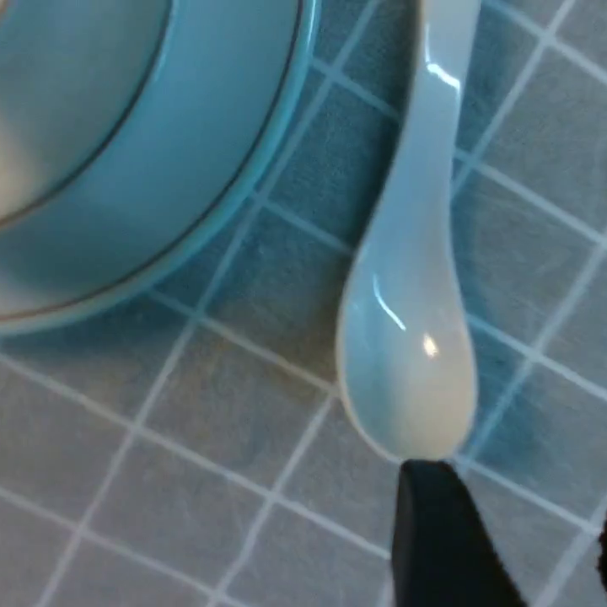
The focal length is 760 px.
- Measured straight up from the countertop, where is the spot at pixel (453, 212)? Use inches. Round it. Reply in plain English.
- Its height is 0 inches.
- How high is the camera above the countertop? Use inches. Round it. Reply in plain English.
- It's 9 inches up.
